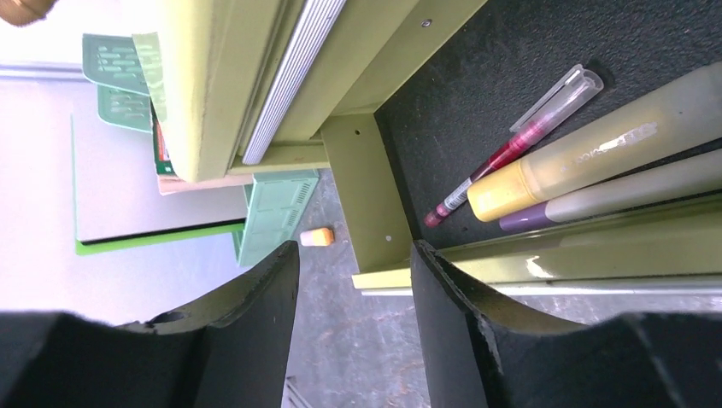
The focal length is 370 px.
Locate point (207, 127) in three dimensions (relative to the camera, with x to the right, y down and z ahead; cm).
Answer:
(-7.5, -3.8, 18.0)

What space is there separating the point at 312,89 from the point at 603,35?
138 mm

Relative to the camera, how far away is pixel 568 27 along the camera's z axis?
0.164 meters

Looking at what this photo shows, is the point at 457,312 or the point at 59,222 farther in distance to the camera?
the point at 59,222

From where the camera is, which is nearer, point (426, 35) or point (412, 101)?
point (426, 35)

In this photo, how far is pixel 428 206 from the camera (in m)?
0.275

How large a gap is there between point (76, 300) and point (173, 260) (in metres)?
0.182

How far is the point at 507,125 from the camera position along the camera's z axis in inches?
7.90

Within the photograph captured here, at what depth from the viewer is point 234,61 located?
0.134 metres

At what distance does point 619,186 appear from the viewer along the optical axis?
14.8cm

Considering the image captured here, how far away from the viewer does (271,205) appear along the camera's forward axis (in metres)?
0.545

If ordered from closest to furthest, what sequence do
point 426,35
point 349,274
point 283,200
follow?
1. point 426,35
2. point 349,274
3. point 283,200

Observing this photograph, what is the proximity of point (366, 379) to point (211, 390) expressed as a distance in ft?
1.407

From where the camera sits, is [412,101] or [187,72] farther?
[412,101]

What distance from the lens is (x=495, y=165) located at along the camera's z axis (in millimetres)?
202

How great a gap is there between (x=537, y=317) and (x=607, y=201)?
0.106 meters

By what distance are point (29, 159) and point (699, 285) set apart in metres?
0.966

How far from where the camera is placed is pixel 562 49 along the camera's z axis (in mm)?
167

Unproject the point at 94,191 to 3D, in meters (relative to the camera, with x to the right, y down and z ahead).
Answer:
(-0.370, -0.017, 0.506)

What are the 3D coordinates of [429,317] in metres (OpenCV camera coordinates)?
(0.020, 0.034, 0.109)

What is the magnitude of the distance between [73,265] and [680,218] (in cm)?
90.4

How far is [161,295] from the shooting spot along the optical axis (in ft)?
2.532

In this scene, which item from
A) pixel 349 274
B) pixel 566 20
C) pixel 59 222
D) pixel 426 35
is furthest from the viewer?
pixel 59 222
